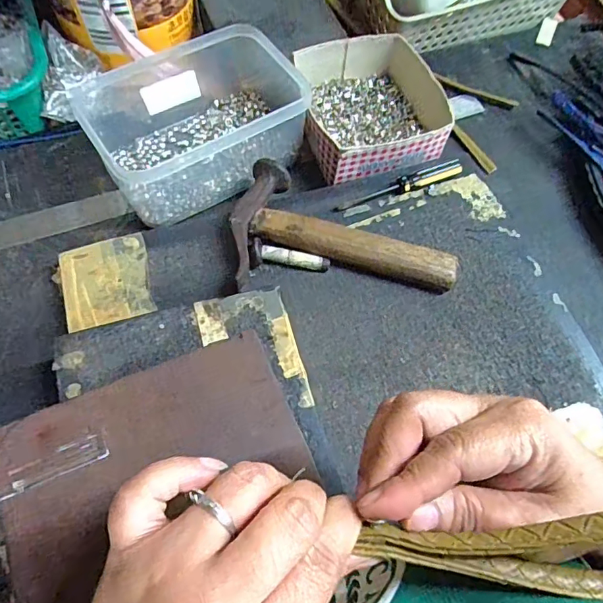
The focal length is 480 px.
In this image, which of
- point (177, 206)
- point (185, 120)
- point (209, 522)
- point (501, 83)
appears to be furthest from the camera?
point (501, 83)

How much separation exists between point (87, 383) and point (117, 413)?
0.131ft

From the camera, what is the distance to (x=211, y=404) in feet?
1.036

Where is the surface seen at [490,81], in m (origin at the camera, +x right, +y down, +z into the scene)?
(0.228, -0.265, 0.578)

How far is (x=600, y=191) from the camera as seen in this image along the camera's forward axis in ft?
1.589

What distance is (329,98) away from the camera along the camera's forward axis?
1.726ft

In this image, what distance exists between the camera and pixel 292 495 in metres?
0.162

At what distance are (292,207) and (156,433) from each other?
244 mm

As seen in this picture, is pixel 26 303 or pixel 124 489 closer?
pixel 124 489

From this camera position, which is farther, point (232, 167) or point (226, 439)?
point (232, 167)

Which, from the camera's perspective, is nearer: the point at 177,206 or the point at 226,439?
the point at 226,439

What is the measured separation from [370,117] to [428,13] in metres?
0.142

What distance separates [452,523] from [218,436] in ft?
0.549

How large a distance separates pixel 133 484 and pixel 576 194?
0.510 metres

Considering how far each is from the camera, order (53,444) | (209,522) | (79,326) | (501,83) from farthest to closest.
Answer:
1. (501,83)
2. (79,326)
3. (53,444)
4. (209,522)

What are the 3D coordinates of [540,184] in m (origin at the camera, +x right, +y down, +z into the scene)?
(0.256, -0.125, 0.514)

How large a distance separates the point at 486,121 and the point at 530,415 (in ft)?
1.515

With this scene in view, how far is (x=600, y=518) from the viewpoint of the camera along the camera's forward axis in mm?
163

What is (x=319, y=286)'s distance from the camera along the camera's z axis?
41.7cm

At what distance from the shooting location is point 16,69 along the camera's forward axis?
0.475 meters

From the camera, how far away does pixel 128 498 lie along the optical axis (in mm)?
159

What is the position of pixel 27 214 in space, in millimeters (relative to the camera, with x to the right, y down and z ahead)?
(-259, -82, 456)

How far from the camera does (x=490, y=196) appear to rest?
0.469m
